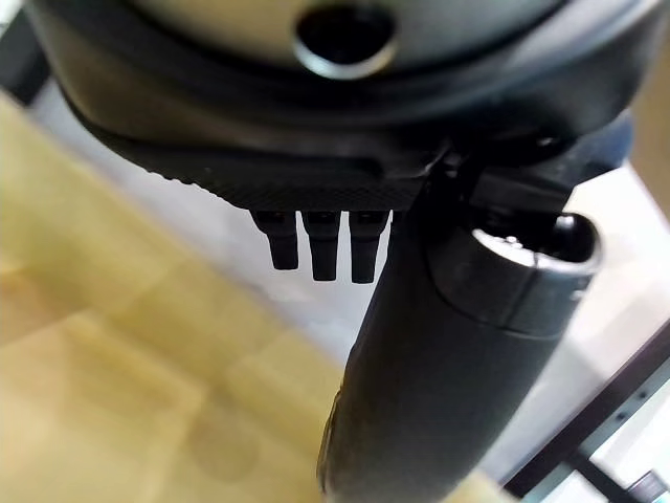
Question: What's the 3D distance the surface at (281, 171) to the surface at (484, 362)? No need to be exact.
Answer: around 5 centimetres

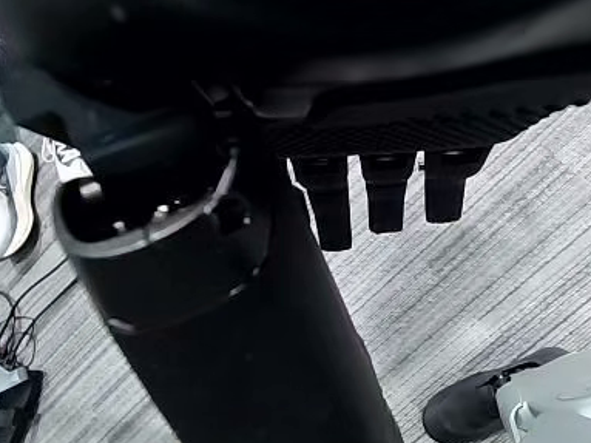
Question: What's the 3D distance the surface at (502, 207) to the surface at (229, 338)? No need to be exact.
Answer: around 60 centimetres

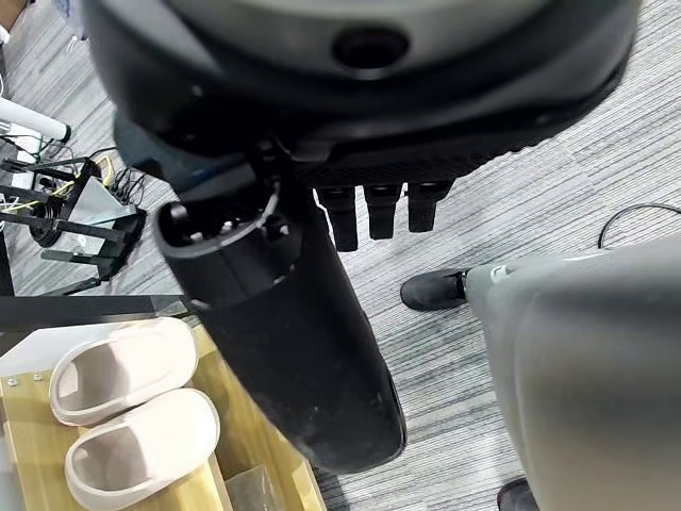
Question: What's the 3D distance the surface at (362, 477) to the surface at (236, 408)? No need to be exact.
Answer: around 28 centimetres

